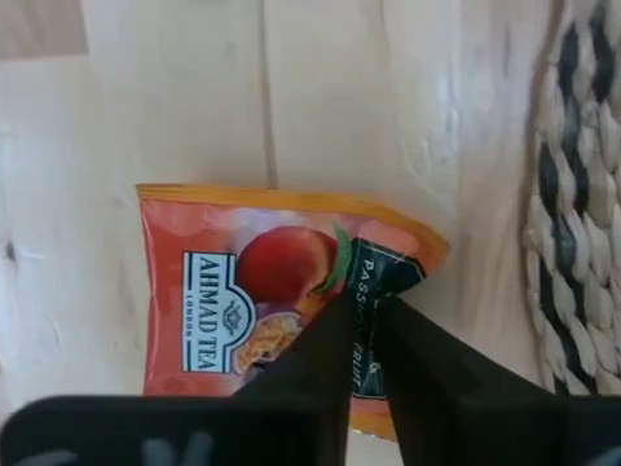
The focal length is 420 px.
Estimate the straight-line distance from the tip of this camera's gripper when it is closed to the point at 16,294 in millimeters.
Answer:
90

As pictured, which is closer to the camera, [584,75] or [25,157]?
[584,75]

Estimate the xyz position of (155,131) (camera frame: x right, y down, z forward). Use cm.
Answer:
(-3.4, -2.2, 9.4)

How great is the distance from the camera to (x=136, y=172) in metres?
0.097

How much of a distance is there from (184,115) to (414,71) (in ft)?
0.162

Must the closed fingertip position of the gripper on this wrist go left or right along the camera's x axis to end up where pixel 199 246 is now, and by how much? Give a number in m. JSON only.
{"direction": "left", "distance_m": 0.038}

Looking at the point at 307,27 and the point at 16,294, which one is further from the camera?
the point at 16,294

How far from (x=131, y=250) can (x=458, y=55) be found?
85 millimetres

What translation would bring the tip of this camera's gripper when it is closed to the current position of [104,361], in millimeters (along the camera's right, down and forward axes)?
(-68, 15, 3)

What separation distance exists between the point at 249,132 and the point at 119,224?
0.039 m

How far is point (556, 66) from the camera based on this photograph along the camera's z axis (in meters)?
0.079

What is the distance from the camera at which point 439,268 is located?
0.302 ft

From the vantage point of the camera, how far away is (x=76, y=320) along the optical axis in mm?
109

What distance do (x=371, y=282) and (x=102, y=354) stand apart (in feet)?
0.240

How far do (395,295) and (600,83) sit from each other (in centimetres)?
5.8

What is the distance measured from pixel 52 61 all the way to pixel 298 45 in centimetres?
5.5

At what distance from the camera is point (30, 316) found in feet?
0.364

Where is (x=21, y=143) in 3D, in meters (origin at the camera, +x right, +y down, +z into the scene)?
(-0.067, -0.021, 0.099)

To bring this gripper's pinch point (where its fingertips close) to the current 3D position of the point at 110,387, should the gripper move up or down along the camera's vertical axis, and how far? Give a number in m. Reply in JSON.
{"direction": "down", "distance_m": 0.022}

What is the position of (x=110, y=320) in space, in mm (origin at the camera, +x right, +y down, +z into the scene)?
(-51, 22, 108)

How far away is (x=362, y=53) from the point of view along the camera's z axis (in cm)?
8.4

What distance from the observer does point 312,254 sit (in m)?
0.092

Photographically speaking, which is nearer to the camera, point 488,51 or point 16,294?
point 488,51

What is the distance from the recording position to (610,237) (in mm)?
85

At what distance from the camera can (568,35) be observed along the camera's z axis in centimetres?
7.8
